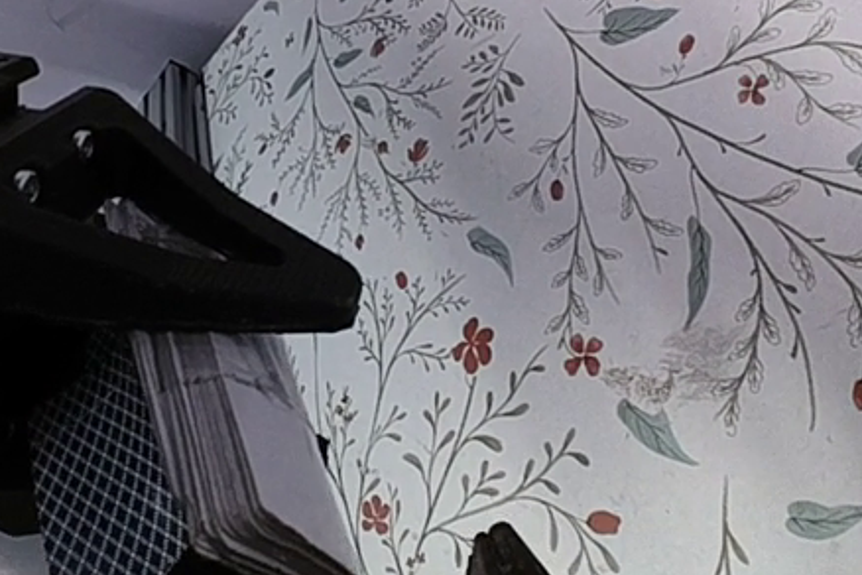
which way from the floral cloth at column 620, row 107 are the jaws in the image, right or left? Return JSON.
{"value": "left"}
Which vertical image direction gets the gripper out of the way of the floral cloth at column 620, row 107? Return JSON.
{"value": "down"}
